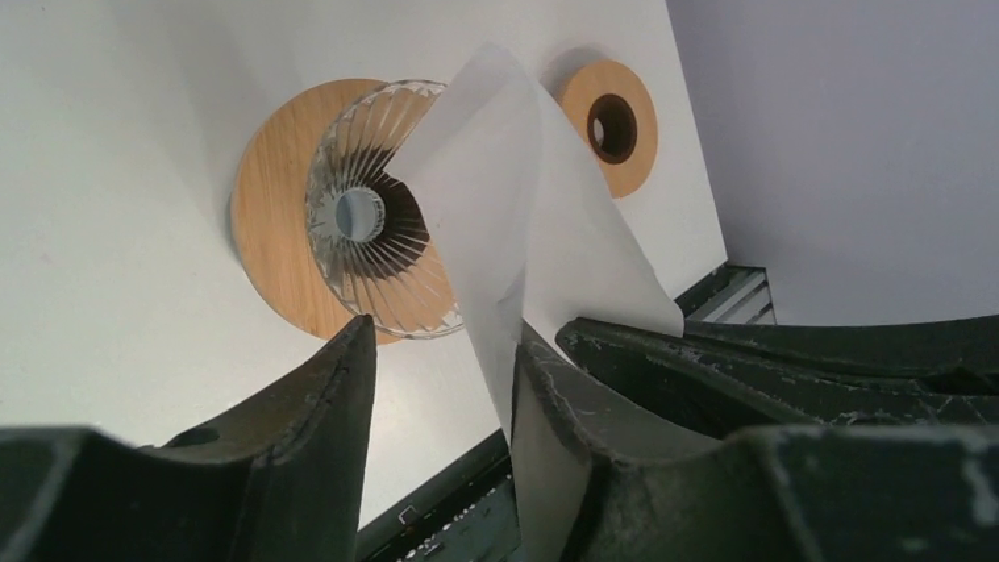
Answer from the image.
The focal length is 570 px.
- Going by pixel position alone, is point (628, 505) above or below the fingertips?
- below
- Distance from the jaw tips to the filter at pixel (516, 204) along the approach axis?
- 0.8 inches
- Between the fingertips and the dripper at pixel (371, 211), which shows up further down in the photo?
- the fingertips
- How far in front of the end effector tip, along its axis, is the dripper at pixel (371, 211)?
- 4.2 inches
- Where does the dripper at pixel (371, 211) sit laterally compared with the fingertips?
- 1.3 inches to the left
